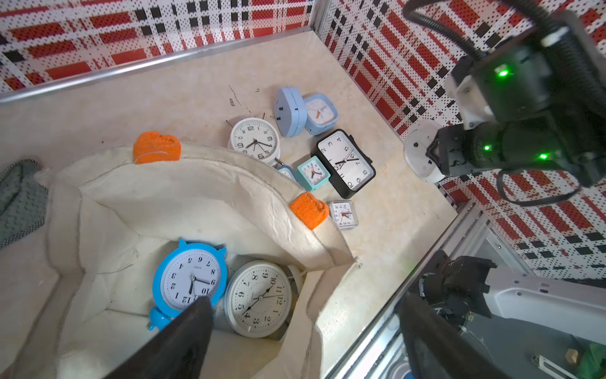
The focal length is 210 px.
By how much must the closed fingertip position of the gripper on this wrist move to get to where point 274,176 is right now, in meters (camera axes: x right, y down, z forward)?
(-0.037, -0.062, 0.150)

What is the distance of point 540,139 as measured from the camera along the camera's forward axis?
19.9cm

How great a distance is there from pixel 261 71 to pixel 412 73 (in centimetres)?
41.8

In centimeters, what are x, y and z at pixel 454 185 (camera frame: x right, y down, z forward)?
(45.5, -0.5, 65.3)

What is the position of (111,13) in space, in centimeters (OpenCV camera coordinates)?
(-39.4, -32.8, 42.8)

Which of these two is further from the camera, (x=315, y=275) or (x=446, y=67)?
(x=446, y=67)

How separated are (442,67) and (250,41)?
53.3 cm

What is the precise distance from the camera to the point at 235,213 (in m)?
0.318

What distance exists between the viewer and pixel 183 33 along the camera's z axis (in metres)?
0.543

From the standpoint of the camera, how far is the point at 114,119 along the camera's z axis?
43.2 cm

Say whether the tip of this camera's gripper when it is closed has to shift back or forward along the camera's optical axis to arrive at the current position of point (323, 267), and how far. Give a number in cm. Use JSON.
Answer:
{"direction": "forward", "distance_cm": 15.5}

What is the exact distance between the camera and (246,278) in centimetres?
35.5

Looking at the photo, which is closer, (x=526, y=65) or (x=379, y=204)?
(x=526, y=65)

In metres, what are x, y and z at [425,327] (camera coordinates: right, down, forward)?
(0.042, 0.047, 0.075)

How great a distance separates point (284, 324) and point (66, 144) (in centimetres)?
50.1

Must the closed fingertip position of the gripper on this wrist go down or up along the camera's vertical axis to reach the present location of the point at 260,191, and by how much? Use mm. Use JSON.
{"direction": "up", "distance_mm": 46}

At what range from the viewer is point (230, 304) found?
33.2cm

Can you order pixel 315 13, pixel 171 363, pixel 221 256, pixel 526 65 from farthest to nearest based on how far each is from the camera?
pixel 315 13 > pixel 221 256 > pixel 526 65 > pixel 171 363

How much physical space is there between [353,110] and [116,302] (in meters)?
0.652

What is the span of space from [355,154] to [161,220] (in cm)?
41.9

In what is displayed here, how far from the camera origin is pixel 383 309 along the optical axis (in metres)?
0.452

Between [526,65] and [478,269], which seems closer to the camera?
[526,65]

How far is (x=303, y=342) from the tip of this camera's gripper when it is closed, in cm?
15.3

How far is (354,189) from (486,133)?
0.262 m

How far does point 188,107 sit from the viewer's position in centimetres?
48.8

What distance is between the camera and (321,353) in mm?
184

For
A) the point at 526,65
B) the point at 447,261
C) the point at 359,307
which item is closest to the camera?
the point at 526,65
